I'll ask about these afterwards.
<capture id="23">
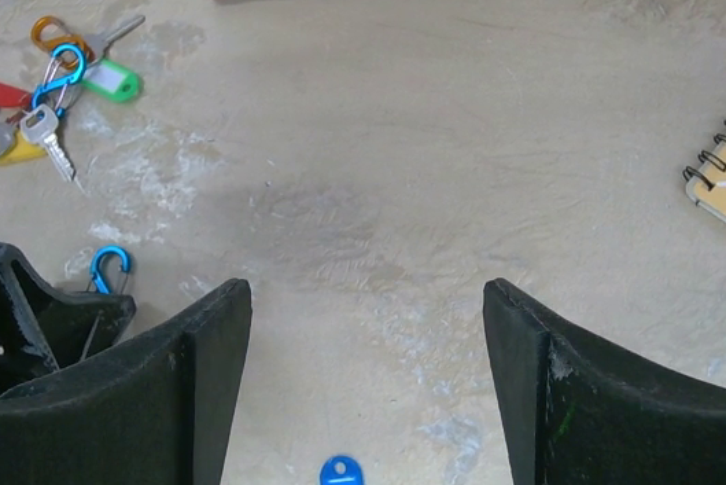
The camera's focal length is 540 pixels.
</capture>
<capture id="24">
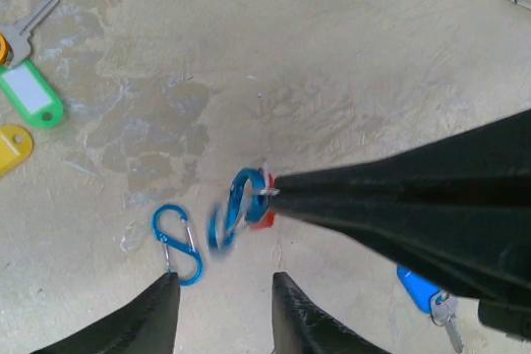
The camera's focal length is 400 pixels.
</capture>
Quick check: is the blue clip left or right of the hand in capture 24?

Left

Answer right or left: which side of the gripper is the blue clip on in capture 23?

Left

